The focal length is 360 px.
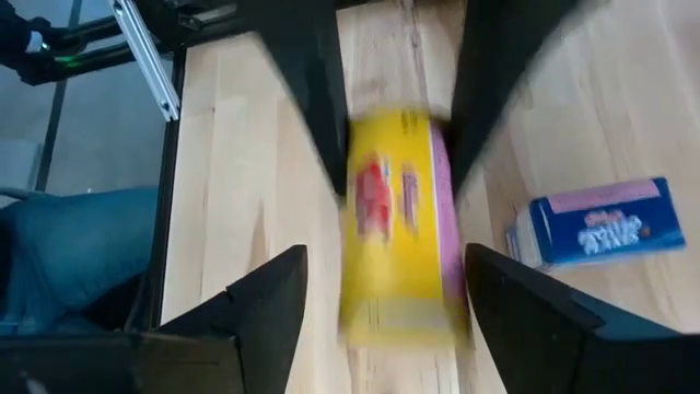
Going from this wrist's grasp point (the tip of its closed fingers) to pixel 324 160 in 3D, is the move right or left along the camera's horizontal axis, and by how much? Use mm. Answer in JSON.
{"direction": "left", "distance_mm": 21}

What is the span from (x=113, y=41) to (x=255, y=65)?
0.247 m

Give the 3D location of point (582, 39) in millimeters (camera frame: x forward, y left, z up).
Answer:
(350, -225, 157)

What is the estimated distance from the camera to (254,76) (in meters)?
0.447

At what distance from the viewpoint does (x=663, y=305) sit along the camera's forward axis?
28.1cm

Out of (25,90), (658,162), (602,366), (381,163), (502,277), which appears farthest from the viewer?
(25,90)

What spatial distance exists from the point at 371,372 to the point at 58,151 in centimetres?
201.4

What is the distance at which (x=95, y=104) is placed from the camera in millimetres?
1695

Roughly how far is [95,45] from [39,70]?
96 millimetres

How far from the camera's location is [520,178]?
333mm

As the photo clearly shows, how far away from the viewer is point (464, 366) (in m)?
0.307

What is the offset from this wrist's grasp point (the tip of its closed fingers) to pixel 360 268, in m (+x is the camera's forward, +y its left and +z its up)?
(-0.016, 0.010, 0.000)

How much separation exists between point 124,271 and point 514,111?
0.717 m

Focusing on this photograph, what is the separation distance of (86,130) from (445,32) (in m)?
1.880

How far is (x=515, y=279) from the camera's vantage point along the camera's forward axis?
79 mm

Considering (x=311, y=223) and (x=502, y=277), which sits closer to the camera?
(x=502, y=277)

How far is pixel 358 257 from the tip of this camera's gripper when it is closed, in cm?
1.8

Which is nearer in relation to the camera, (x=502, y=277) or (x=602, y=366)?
(x=602, y=366)

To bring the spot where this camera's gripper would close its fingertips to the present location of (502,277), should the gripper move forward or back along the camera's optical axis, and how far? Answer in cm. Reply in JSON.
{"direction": "back", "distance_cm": 2.7}

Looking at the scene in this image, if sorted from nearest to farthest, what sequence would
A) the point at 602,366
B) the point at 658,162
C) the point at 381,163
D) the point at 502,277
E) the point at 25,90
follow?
the point at 602,366
the point at 502,277
the point at 381,163
the point at 658,162
the point at 25,90

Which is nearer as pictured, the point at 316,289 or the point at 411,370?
the point at 411,370

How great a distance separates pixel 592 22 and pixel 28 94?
2.480 meters

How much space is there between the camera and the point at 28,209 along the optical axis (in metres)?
0.687

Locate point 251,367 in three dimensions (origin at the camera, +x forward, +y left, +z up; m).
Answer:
(0.065, 0.019, -0.031)

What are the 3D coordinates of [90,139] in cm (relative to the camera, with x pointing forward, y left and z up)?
(164.5, 124.8, 27.3)

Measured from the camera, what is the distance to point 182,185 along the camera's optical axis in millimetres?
434

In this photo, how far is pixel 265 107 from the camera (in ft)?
1.412
